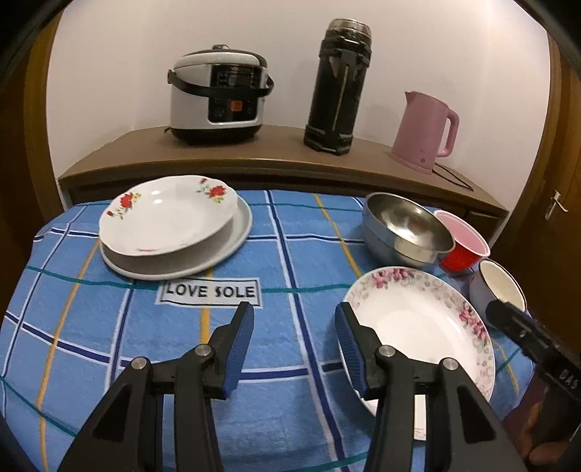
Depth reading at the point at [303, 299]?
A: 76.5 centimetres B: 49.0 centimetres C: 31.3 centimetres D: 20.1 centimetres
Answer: D
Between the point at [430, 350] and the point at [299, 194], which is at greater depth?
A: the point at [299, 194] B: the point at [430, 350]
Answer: A
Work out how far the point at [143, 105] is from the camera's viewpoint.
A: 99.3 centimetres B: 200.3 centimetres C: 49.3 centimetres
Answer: C
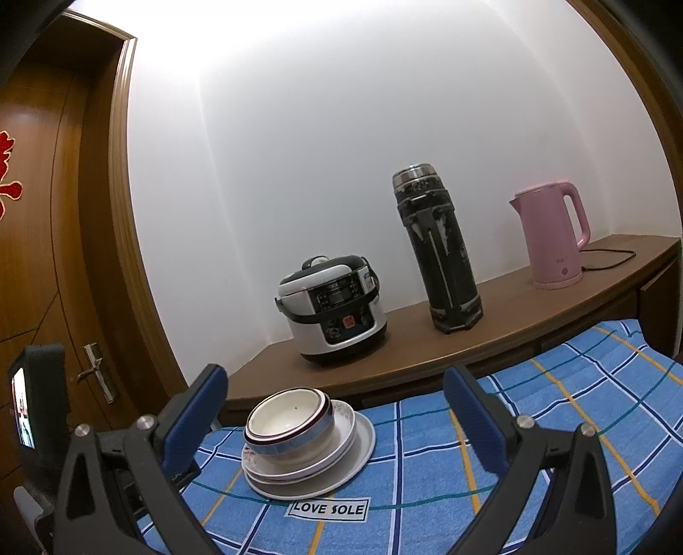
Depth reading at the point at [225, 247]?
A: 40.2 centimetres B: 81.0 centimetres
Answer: B
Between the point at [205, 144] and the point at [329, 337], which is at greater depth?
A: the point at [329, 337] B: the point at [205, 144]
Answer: B
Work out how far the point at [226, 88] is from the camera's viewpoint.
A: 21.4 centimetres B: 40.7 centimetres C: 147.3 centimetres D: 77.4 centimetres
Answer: D
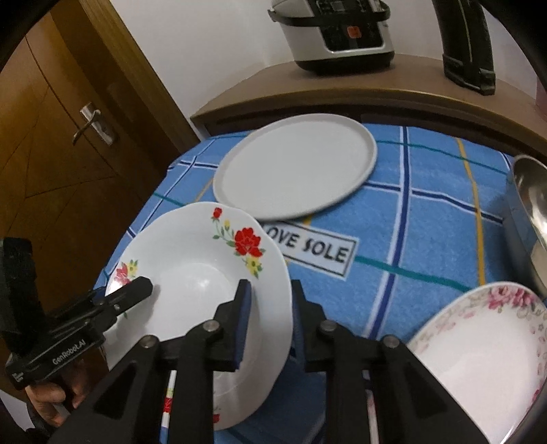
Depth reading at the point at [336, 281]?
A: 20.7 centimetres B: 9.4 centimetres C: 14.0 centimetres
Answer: C
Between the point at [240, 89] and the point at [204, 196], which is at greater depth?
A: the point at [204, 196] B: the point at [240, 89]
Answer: B
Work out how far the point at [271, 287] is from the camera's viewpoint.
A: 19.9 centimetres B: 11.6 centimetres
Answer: B
